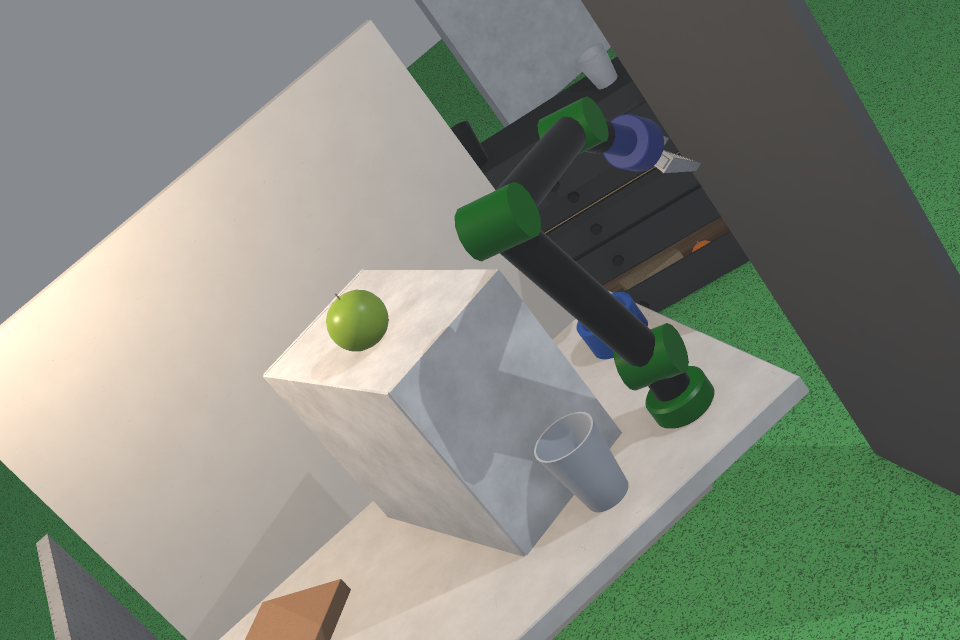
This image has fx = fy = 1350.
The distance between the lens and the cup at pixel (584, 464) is 1.64 m.
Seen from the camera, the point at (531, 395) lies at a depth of 1.71 m.
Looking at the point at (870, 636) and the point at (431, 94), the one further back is the point at (431, 94).
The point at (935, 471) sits 2.23 m from the camera.
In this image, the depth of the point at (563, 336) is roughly 2.09 m.
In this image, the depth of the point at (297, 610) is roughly 1.89 m.
